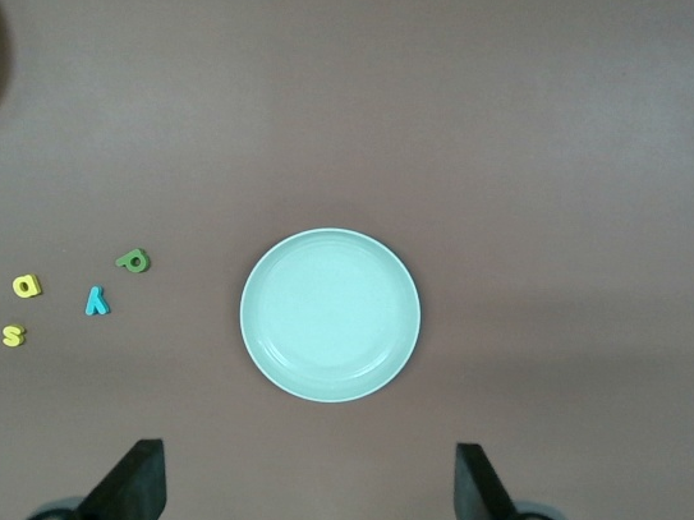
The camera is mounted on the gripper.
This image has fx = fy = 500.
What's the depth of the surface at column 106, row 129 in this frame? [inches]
Around 21.2 inches.
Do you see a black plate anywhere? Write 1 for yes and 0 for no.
0
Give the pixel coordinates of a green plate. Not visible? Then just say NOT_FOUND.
column 330, row 313
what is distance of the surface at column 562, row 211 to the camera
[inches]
Depth: 21.6 inches.
